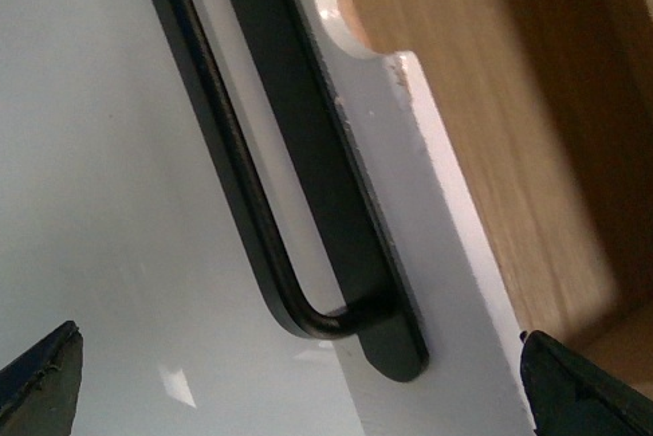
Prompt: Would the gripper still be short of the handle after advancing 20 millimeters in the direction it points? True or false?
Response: True.

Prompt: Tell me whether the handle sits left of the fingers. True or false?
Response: False.

